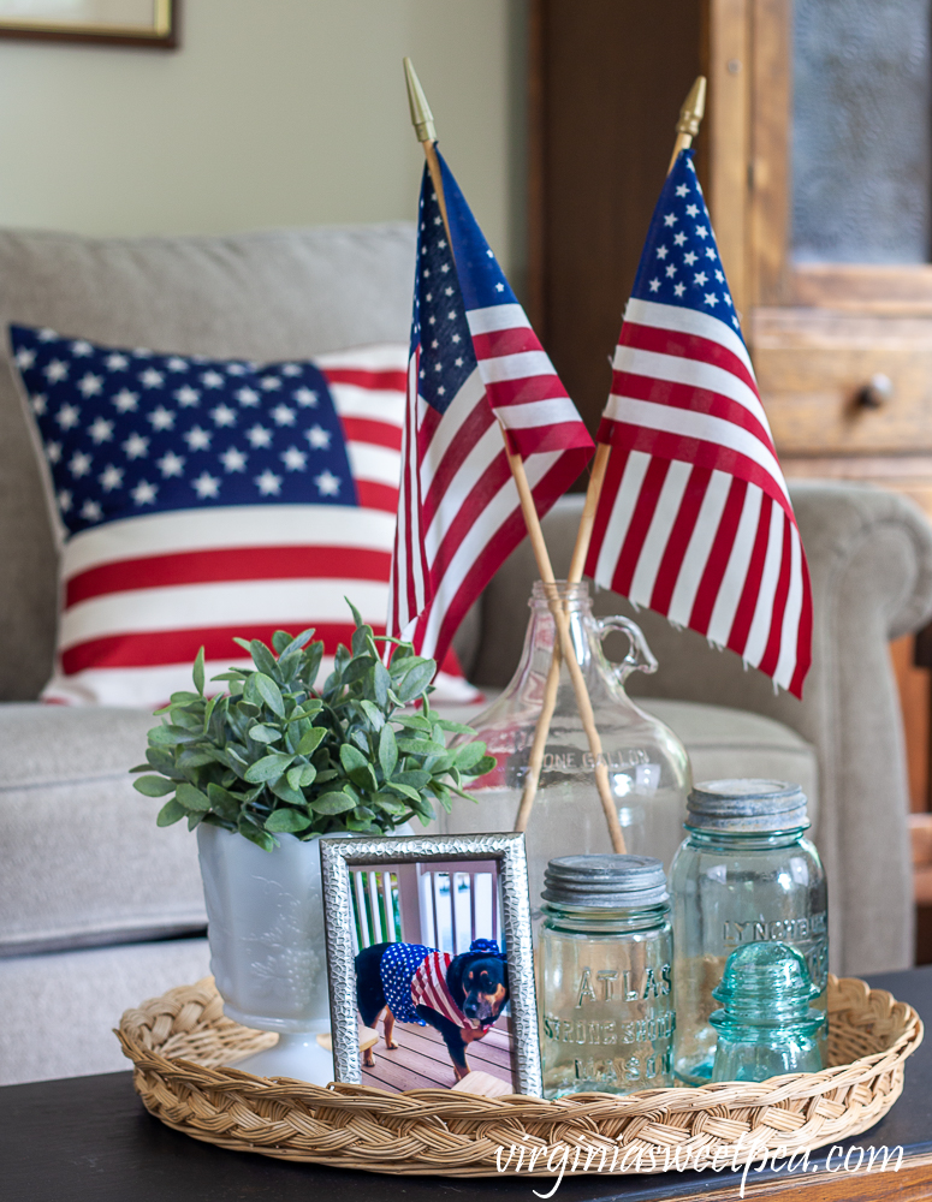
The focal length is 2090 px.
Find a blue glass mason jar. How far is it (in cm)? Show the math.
Pixel: (742, 900)
Edges: (701, 1083), (769, 780)
Size in pixels = √((769 − 701)² + (1083 − 780)²) = 311 px
Physical size ≈ 19.1 cm
Depth = focal length × physical size / size in pixels = 2090 × 19.1 / 311 = 128.4 cm
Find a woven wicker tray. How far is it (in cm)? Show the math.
Pixel: (488, 1128)
Edges: (140, 1092), (891, 1104)
Size in pixels = √((891 − 140)² + (1104 − 1092)²) = 751 px
Physical size ≈ 43.0 cm
Depth = focal length × physical size / size in pixels = 2090 × 43.0 / 751 = 119.7 cm
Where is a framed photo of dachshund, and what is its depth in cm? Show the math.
Pixel: (431, 963)
Edges: (404, 838), (459, 1090)
Size in pixels = √((459 − 404)² + (1090 − 838)²) = 258 px
Physical size ≈ 15.1 cm
Depth = focal length × physical size / size in pixels = 2090 × 15.1 / 258 = 122.3 cm
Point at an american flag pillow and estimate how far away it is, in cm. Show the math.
Pixel: (212, 506)
Edges: (60, 531), (399, 470)
Size in pixels = √((399 − 60)² + (531 − 470)²) = 344 px
Physical size ≈ 36.9 cm
Depth = focal length × physical size / size in pixels = 2090 × 36.9 / 344 = 224.2 cm
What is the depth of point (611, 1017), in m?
1.23
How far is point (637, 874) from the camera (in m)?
1.22
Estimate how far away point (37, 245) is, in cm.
256.1
